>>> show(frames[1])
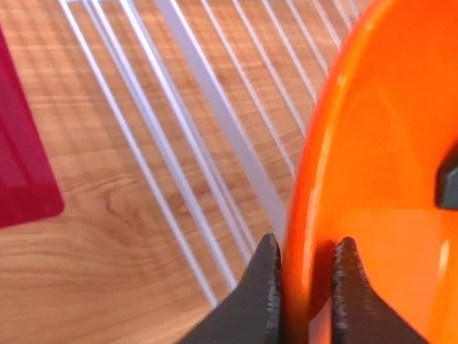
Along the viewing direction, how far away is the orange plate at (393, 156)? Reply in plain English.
In camera coordinates, the orange plate at (393, 156) has a depth of 177 mm.

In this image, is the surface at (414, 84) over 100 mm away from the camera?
yes

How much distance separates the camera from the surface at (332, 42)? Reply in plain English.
The distance between the camera and the surface at (332, 42) comes out to 533 mm.

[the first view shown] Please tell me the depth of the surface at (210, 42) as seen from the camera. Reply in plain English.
The picture puts the surface at (210, 42) at a depth of 445 mm.

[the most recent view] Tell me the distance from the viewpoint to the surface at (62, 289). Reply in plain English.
Looking through the camera, the surface at (62, 289) is about 316 mm away.

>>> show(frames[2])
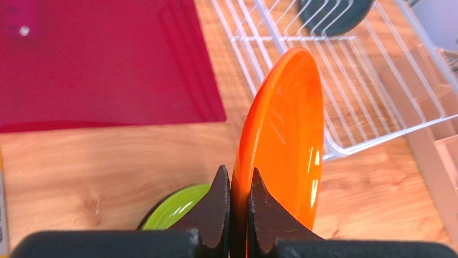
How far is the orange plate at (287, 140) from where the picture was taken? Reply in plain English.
The distance from the camera to the orange plate at (287, 140) is 194 mm.

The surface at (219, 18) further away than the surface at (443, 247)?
yes

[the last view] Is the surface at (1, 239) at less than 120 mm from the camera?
no

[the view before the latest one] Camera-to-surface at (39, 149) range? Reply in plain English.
The surface at (39, 149) appears at a camera distance of 339 mm.

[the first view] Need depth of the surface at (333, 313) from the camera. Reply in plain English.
The distance between the camera and the surface at (333, 313) comes out to 95 mm.

